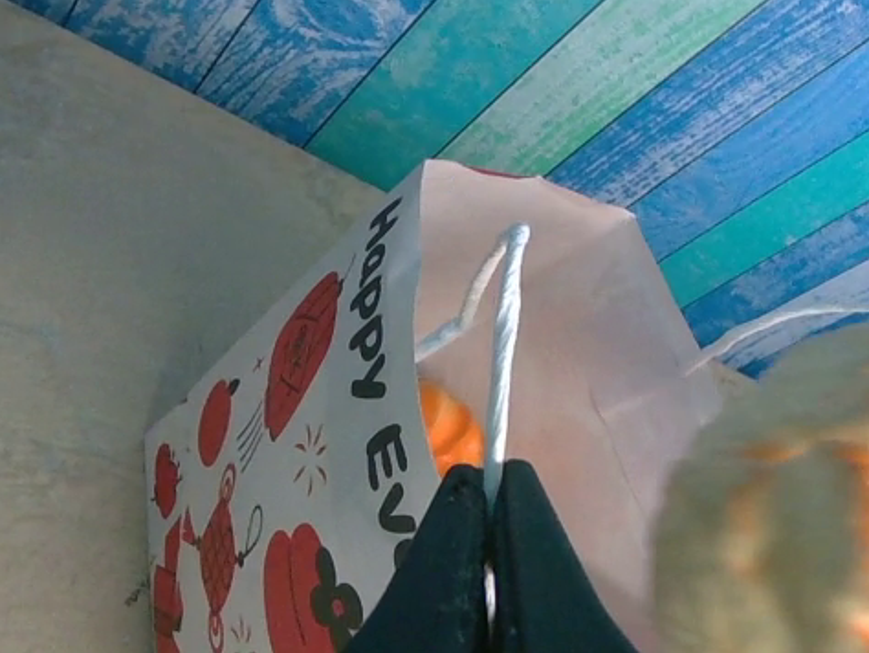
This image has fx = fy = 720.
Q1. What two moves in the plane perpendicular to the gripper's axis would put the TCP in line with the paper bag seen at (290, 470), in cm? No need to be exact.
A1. Left: 6 cm, down: 9 cm.

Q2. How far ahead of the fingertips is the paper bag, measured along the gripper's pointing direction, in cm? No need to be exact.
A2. About 10 cm.

